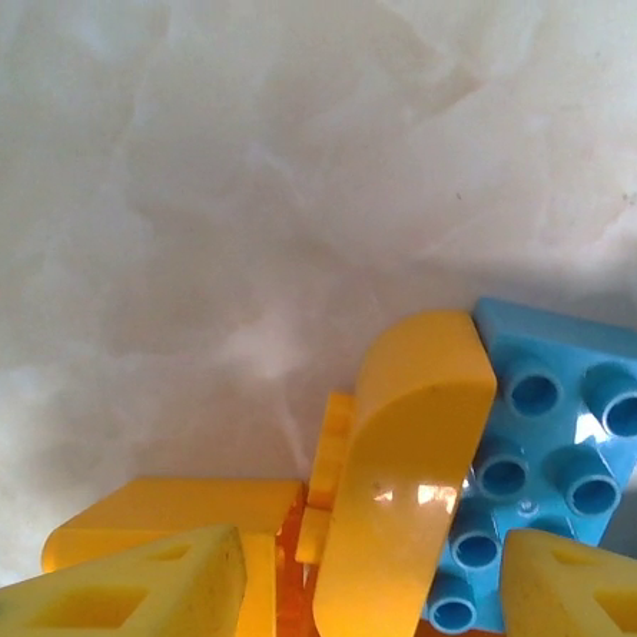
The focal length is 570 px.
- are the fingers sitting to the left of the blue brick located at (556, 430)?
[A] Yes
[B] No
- A
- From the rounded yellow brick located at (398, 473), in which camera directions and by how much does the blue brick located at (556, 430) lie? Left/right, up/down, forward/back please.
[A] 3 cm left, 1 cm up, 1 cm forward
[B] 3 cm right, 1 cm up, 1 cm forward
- B
